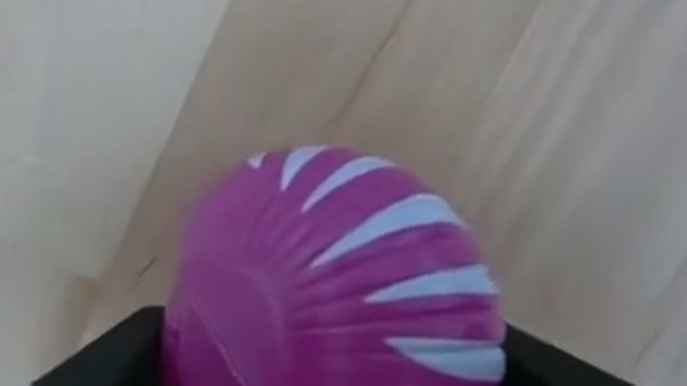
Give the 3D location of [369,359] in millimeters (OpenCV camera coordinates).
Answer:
(3, 21, 79)

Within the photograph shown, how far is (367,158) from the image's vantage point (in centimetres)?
9.6

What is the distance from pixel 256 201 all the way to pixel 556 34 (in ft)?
0.201

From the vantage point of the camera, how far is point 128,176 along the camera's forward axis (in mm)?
112

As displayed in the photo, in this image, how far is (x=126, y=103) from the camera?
110mm

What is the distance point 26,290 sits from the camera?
11.3 centimetres

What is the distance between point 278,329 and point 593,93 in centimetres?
7.2

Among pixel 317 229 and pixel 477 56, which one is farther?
pixel 477 56

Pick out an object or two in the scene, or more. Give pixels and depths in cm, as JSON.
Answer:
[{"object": "magenta ball", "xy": [331, 355], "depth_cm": 7.9}]

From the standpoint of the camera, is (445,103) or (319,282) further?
(445,103)

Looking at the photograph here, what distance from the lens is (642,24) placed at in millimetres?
117

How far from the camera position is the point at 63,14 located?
0.107 metres

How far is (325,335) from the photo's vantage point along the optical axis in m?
0.080

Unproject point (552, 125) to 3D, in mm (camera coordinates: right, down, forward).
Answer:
(36, -12, 118)

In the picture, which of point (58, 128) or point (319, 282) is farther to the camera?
point (58, 128)

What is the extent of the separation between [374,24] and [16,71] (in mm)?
63

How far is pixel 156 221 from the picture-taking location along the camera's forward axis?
0.372ft

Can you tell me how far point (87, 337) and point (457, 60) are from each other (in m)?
0.085
